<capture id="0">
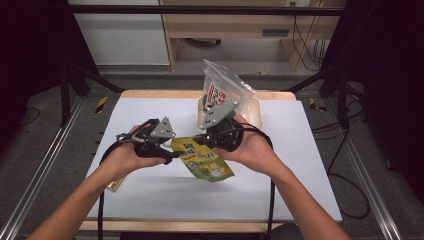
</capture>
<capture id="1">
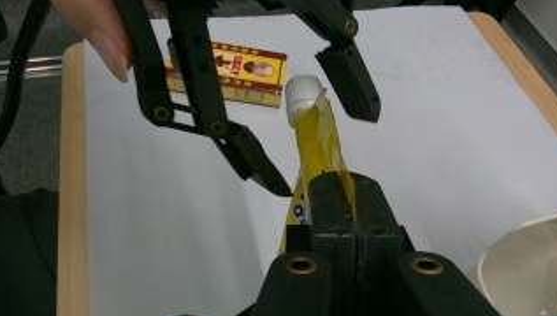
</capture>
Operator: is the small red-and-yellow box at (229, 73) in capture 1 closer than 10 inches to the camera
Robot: No.
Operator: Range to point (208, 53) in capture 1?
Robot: Approximately 6.0 inches.
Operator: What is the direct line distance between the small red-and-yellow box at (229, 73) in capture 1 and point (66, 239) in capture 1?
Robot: Approximately 8.4 inches.
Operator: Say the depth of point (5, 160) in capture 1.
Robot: Approximately 41.5 inches.
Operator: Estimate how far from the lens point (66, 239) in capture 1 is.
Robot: Approximately 12.4 inches.
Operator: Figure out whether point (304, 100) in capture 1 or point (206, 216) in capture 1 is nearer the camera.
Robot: Point (304, 100) in capture 1.
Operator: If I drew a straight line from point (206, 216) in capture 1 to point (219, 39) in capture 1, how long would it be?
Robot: Approximately 9.0 inches.
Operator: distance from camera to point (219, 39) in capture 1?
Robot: Approximately 18.2 inches.
